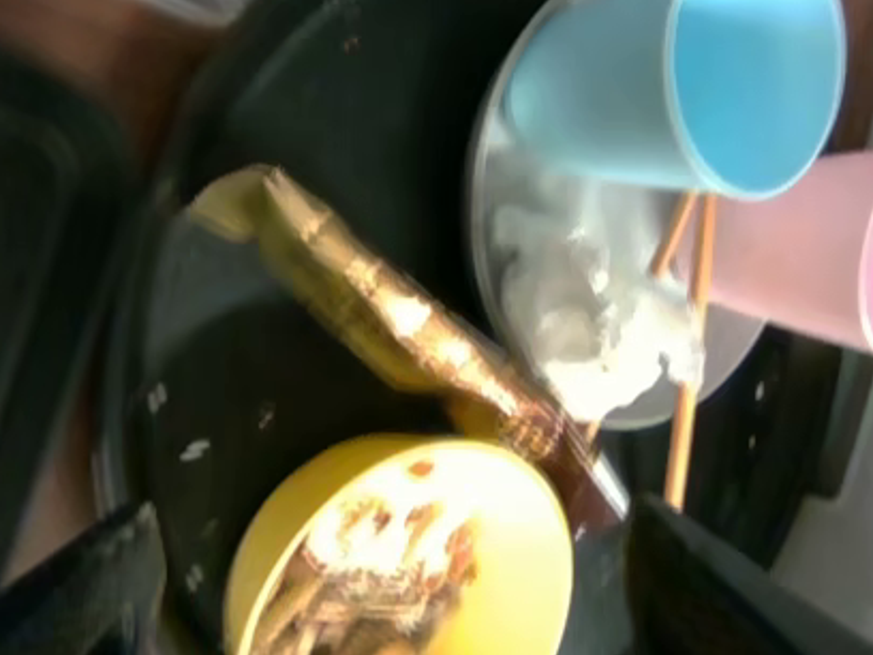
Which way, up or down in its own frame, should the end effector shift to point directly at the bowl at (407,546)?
down
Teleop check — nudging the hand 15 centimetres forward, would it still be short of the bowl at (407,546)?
no
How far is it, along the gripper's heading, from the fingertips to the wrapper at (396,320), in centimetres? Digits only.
10.5
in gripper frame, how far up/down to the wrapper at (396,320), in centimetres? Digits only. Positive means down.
2.4
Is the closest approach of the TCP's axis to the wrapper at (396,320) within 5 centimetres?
yes
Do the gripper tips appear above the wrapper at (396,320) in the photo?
no
